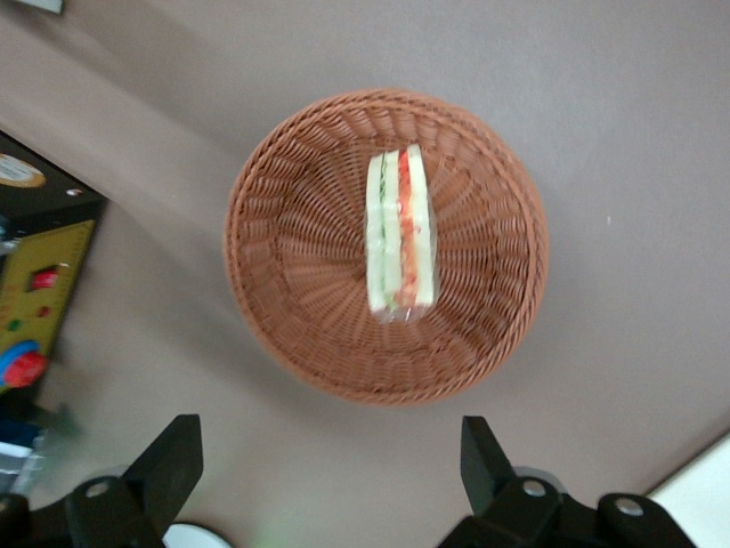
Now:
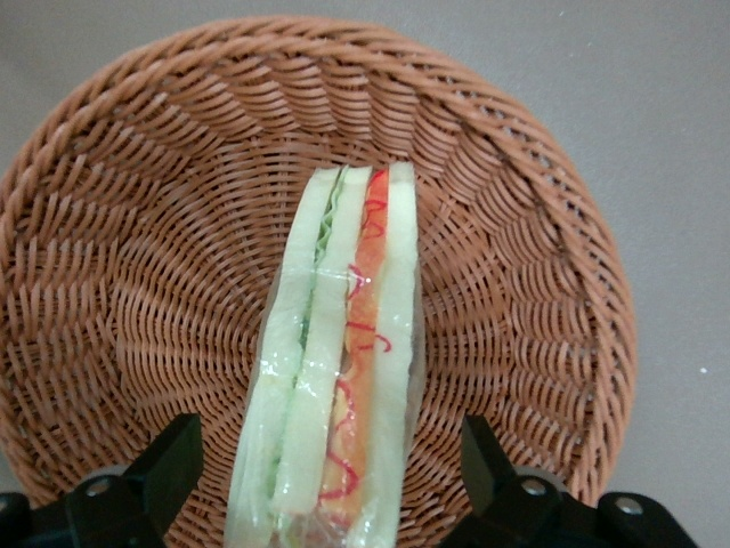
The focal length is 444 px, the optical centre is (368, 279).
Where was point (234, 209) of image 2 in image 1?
[333, 187]
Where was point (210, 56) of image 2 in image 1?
[315, 119]
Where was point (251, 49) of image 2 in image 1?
[333, 112]
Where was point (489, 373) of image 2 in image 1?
[484, 246]
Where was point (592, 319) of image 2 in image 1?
[519, 203]
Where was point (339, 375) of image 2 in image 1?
[400, 245]
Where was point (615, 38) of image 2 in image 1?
[515, 48]
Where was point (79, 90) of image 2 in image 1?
[259, 147]
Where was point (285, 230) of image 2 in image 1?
[362, 191]
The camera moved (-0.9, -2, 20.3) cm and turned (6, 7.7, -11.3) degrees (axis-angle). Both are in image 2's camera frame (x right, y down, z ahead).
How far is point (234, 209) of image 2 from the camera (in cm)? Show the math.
In image 1: (333, 187)
Lens distortion: small
Corrected for the turn = (333, 187) rotated by (-6, -7.7, 11.3) degrees = (288, 222)
Parallax in x = 288 − 234 = 54 px
Pixels from centre = 288 − 368 = -80 px
Depth = (focal length × move right − pixels from centre × move ahead) ÷ parallax = (444 × (-0.9) − (-80) × 20.3) ÷ 54 = (-399.6 − (-1624)) ÷ 54 = 1224.4 ÷ 54 = 22.7 cm
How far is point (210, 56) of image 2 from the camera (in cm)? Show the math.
In image 1: (315, 119)
Lens distortion: small
Corrected for the turn = (315, 119) rotated by (-6, -7.7, 11.3) degrees = (284, 154)
Parallax in y = 154 − 56 = 98 px
Pixels from centre = 154 − 279 = -125 px
Depth = (focal length × move down − pixels from centre × move ahead) ÷ parallax = (444 × (-2) − (-125) × 20.3) ÷ 98 = (-888 − (-2537.5)) ÷ 98 = 1649.5 ÷ 98 = 16.8 cm
